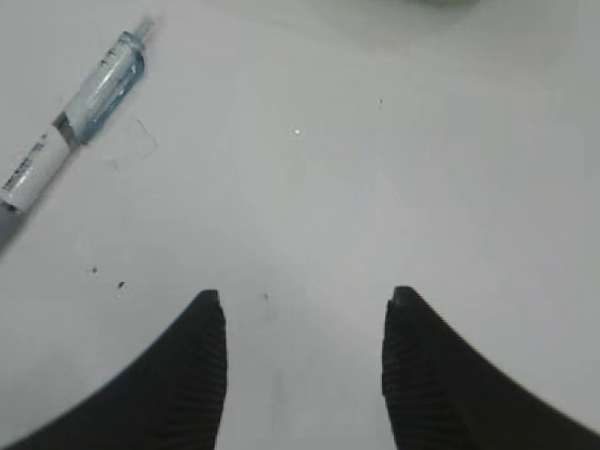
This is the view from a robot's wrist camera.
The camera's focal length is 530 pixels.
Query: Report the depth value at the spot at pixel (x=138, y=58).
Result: It's 0.220 meters away.
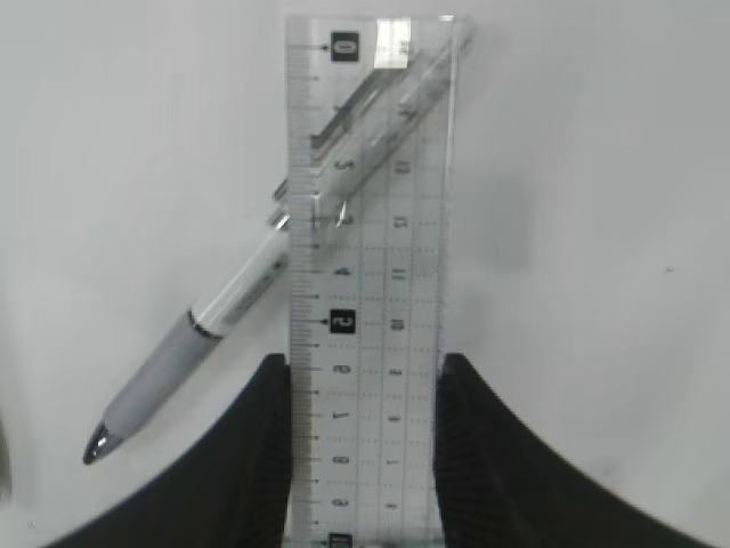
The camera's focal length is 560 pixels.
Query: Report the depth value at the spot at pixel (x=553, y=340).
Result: It's 0.153 meters away.
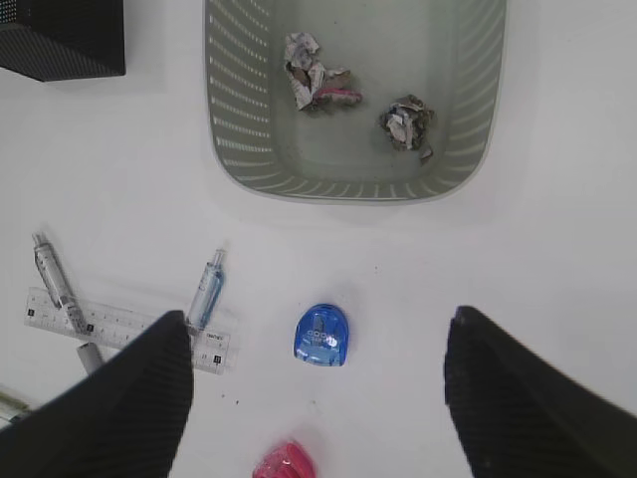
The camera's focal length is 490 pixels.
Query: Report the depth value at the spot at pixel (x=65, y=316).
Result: It's 0.373 meters away.
